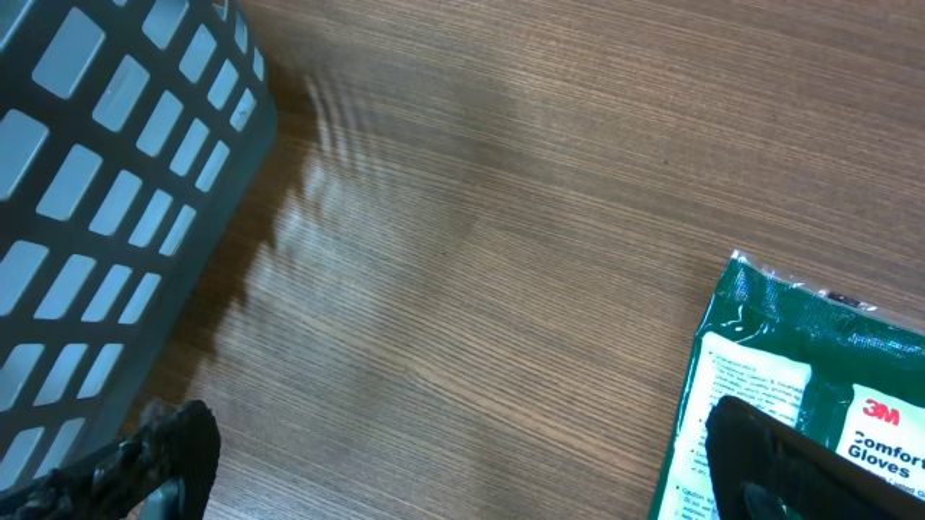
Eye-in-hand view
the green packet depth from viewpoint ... 0.235 m
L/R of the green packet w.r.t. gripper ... right
